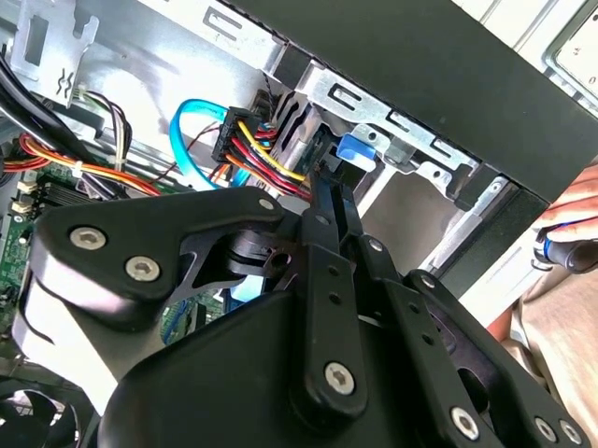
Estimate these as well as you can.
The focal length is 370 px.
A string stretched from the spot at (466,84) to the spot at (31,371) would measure 43.0 cm.
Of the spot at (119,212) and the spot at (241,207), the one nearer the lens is the spot at (119,212).
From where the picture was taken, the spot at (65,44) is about 20.8 cm away.
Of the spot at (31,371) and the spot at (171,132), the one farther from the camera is the spot at (31,371).
